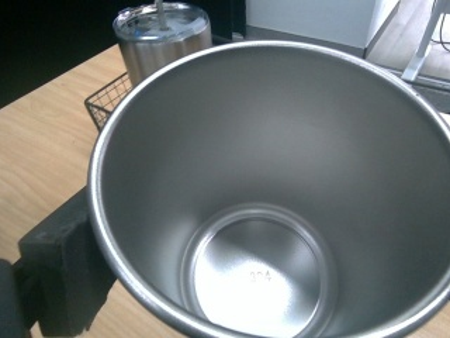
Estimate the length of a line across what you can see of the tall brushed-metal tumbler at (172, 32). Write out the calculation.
True span ~ 8.0 cm
Opposite edges: (122, 50), (208, 21)
Span in the image = sqrt((208 - 122)**2 + (50 - 21)**2) = 91 px
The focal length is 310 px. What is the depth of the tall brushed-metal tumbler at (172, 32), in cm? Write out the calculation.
Distance from the camera = focal length * true span / span in the image = 310 * 8.0 / 91 = 27.3 cm
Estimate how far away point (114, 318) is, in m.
0.26
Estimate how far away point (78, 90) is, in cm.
52.0
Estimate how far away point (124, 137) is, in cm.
7.5
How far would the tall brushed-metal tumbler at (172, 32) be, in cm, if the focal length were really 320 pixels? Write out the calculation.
Distance from the camera = focal length * true span / span in the image = 320 * 8.0 / 91 = 28.1 cm
